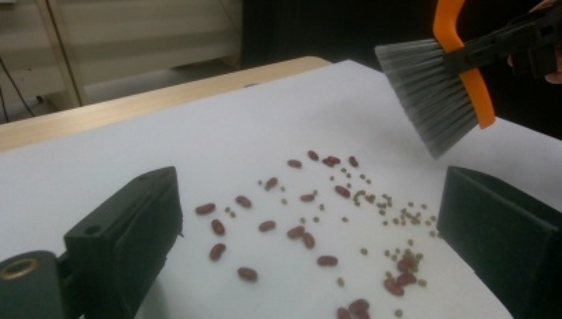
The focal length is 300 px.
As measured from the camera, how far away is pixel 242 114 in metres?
0.413

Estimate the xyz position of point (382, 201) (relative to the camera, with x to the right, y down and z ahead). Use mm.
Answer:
(104, 43, 305)

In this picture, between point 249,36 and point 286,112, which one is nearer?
point 286,112

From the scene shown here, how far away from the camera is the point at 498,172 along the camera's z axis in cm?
37.1

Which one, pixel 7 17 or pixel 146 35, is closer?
pixel 7 17

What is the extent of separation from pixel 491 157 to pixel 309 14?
3.711 feet

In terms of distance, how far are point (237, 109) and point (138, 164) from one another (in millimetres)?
163

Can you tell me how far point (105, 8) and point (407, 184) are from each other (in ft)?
4.623

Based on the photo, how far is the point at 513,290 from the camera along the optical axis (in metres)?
0.067

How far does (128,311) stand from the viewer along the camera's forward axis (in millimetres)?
63

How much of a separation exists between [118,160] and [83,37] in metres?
1.231

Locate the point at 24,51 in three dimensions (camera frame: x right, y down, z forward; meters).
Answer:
(-0.953, -0.400, 1.093)

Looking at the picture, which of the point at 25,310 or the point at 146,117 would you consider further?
the point at 146,117

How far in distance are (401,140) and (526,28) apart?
18.2 centimetres

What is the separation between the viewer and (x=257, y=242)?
246 mm

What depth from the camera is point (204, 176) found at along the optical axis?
0.304 m

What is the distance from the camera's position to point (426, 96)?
30.6 cm

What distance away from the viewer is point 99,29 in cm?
124.9

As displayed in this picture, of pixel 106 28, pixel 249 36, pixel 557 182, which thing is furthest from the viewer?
pixel 249 36

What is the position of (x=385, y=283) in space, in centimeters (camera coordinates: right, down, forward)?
(8.0, 9.5, 22.7)

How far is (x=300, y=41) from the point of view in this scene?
1421 mm

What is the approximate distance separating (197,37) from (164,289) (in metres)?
1.564

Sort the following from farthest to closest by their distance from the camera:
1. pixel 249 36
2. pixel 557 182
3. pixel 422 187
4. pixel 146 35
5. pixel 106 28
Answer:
1. pixel 249 36
2. pixel 146 35
3. pixel 106 28
4. pixel 557 182
5. pixel 422 187
